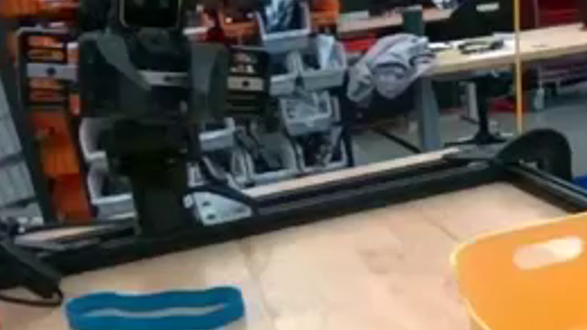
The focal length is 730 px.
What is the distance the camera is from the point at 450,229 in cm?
67.8

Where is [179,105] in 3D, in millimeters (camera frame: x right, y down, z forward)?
(-85, -44, 598)

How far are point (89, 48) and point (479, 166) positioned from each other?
43.2 cm

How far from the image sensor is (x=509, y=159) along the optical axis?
0.792m

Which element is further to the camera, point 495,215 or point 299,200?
point 299,200

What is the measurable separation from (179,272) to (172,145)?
0.119 meters

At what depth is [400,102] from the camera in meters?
2.872

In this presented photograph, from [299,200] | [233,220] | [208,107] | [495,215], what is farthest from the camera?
[299,200]

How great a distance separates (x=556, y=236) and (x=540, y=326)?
5.8cm

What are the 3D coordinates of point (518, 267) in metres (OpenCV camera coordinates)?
(0.136, 0.061, 0.427)

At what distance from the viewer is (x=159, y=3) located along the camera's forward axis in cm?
59.1

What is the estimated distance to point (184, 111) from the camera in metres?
0.603

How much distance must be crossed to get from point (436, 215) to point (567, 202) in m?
0.129

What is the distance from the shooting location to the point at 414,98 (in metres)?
2.828

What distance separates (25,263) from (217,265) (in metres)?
0.162

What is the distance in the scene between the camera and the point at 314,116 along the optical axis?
96.62 inches

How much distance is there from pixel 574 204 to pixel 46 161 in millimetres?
2396

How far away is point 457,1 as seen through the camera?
3.376 metres

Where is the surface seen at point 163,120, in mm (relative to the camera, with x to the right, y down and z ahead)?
(-105, -34, 642)

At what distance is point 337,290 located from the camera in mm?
581

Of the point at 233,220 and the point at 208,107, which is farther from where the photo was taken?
the point at 233,220

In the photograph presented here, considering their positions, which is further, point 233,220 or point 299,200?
point 299,200

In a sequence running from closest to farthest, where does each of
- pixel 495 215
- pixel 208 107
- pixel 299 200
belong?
pixel 208 107 < pixel 495 215 < pixel 299 200
